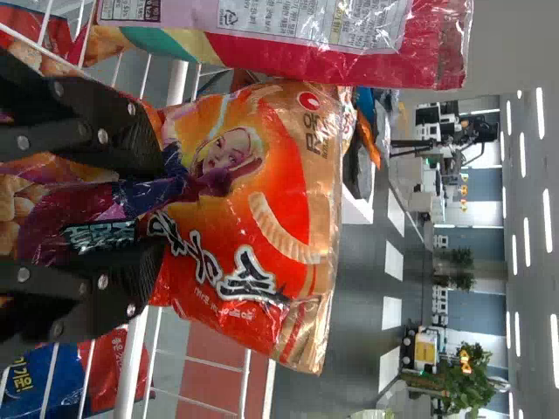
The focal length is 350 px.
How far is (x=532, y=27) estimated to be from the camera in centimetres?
150.0

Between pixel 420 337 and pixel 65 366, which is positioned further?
pixel 420 337

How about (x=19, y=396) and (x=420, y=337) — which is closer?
(x=19, y=396)

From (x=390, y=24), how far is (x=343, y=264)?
3571 millimetres

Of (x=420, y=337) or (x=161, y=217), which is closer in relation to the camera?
(x=161, y=217)

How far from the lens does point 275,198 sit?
0.138 m

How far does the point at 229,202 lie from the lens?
0.139m

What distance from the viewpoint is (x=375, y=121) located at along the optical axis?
4.515ft

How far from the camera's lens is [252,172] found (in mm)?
141

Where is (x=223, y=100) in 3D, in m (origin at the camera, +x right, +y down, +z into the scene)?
(-0.030, -0.053, 0.171)

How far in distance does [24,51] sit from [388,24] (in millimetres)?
204

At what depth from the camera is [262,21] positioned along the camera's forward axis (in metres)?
0.189

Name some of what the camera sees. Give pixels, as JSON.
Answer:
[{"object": "orange bag", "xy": [279, 175]}]

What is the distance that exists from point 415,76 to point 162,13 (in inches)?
5.77

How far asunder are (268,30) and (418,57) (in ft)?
0.274

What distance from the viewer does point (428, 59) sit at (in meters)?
0.187

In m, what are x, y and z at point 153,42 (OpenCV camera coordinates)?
(-0.076, -0.097, 0.200)

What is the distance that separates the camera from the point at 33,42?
0.634 feet
